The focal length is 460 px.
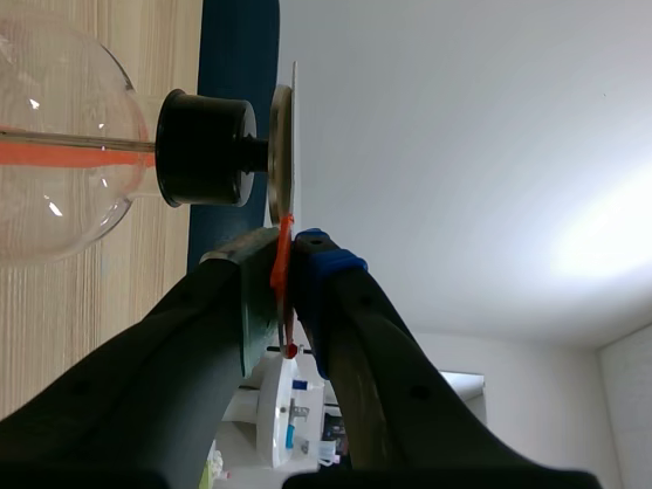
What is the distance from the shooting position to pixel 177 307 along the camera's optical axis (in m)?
0.087

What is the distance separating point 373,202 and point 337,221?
0.590ft

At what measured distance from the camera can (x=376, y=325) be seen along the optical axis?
8.2 centimetres

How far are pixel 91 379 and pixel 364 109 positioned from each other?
116.7 cm

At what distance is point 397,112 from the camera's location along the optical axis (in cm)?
116.7

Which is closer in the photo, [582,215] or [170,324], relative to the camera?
[170,324]

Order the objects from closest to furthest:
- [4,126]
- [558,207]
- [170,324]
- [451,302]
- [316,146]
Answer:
[170,324], [4,126], [316,146], [558,207], [451,302]

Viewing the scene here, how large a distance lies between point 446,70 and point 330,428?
1.973 metres

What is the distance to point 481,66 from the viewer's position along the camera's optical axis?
3.334 ft

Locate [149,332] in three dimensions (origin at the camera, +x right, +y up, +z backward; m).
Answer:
(-0.030, -0.015, -0.077)

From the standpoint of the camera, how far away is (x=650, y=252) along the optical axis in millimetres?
1604

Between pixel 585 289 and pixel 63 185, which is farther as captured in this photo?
pixel 585 289

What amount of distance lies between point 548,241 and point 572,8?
0.919 meters

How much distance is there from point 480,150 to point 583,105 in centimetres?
27.2

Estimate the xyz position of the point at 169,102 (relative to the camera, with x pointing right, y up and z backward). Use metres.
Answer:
(-0.048, 0.044, -0.139)

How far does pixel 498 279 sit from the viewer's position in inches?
74.61

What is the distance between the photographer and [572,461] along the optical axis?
228.2cm

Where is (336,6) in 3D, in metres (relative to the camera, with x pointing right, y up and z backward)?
(0.022, 0.494, -0.930)

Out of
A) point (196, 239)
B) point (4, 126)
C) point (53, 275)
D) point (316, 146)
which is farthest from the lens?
point (316, 146)

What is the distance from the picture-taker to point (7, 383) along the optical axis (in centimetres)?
25.0

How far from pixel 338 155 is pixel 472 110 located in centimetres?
39.3

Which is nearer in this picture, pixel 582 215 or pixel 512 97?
pixel 512 97

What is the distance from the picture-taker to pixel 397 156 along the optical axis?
4.293 ft
